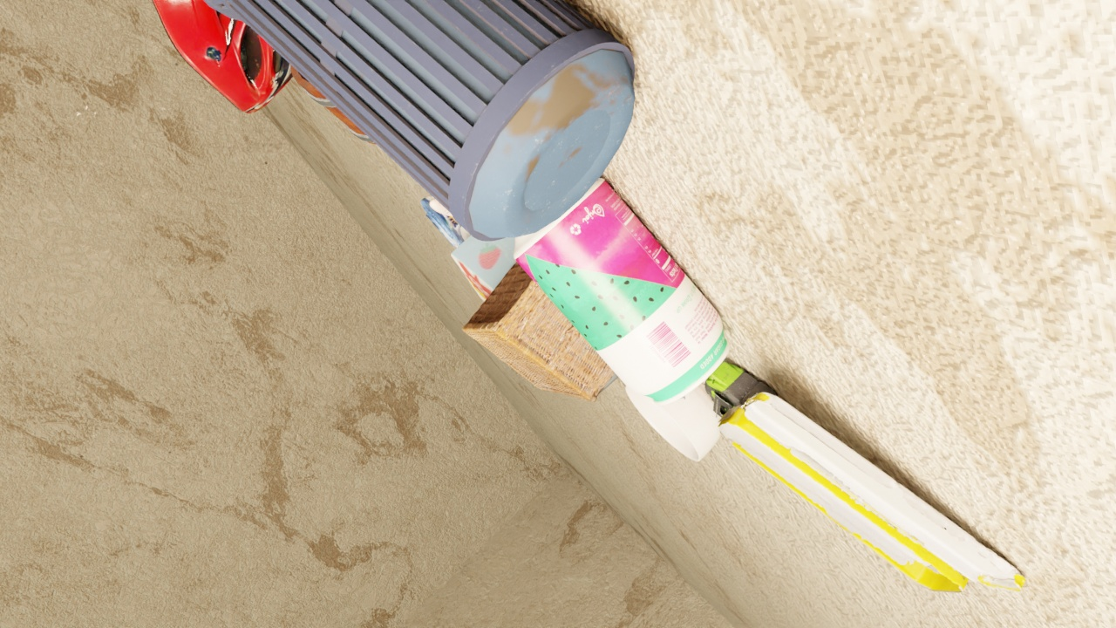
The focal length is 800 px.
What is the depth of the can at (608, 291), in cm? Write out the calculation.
Edges: (562, 217), (703, 382)
Physical size ≈ 16.3 cm
Apparent size = √((703 - 562)² + (382 - 217)²) = 217 px
Distance = focal length × physical size / apparent size = 800 × 16.3 / 217 = 60.1 cm
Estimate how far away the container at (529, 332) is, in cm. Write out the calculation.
Edges: (488, 296), (604, 389)
Physical size ≈ 14.5 cm
Apparent size = √((604 - 488)² + (389 - 296)²) = 149 px
Distance = focal length × physical size / apparent size = 800 × 14.5 / 149 = 77.9 cm
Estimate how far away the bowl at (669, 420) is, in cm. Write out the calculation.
Edges: (625, 387), (699, 461)
Physical size ≈ 10.5 cm
Apparent size = √((699 - 625)² + (461 - 387)²) = 105 px
Distance = focal length × physical size / apparent size = 800 × 10.5 / 105 = 80.0 cm
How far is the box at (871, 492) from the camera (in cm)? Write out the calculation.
Edges: (749, 397), (1015, 589)
Physical size ≈ 23.6 cm
Apparent size = √((1015 - 749)² + (589 - 397)²) = 328 px
Distance = focal length × physical size / apparent size = 800 × 23.6 / 328 = 57.6 cm
